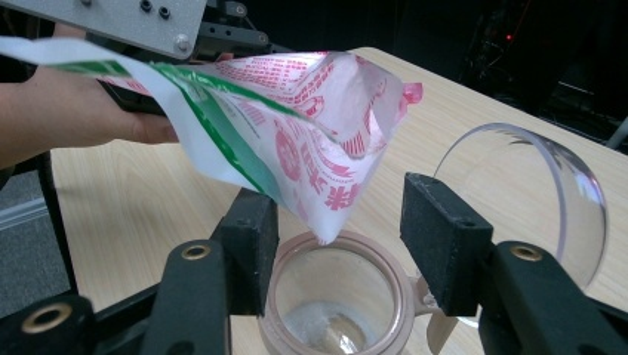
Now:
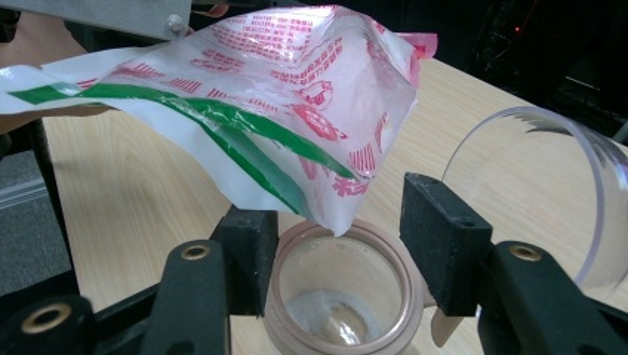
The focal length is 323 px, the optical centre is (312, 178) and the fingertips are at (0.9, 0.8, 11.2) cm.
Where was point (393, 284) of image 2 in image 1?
[386, 294]
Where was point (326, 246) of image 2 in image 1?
[321, 259]
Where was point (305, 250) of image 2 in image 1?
[301, 263]
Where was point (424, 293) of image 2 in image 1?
[415, 301]
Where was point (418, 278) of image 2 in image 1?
[409, 286]
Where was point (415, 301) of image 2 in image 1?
[406, 309]
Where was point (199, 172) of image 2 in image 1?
[198, 188]
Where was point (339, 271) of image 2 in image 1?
[336, 282]
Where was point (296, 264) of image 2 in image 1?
[293, 276]
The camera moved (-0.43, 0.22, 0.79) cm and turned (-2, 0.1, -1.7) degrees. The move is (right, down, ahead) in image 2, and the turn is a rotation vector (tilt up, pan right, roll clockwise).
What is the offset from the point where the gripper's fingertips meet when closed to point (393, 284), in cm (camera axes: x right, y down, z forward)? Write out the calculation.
In image 1: (386, 294)
Lens distortion: small, but there's too little parallax to triangulate reliably
Estimated depth ≈ 17.8 cm
Right of the camera = (x - centre x) * depth / focal length = (393 - 312) * 17.8 / 323 = 4.5 cm
Down from the camera = (y - centre y) * depth / focal length = (284 - 178) * 17.8 / 323 = 5.8 cm
From the fingertips = (right, down, depth) - fingertips = (4.5, 5.8, 17.8) - (0.9, 0.8, 11.2) = (3.6, 5.0, 6.6) cm
Would closing now pinch that exact spot? no
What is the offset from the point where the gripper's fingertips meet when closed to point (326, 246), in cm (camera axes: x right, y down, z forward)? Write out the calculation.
In image 1: (321, 259)
Lens distortion: small
Corrected for the turn = (321, 259) rotated by (2, -0.1, 1.7) degrees = (318, 247)
Disparity in x = 318 - 326 = -8 px, too small to triangulate
Estimated depth ≈ 18.6 cm
Right of the camera = (x - centre x) * depth / focal length = (326 - 312) * 18.6 / 323 = 0.8 cm
Down from the camera = (y - centre y) * depth / focal length = (246 - 178) * 18.6 / 323 = 3.9 cm
From the fingertips = (right, down, depth) - fingertips = (0.8, 3.9, 18.6) - (0.9, 0.8, 11.2) = (-0.1, 3.1, 7.4) cm
Would closing now pinch that exact spot? no
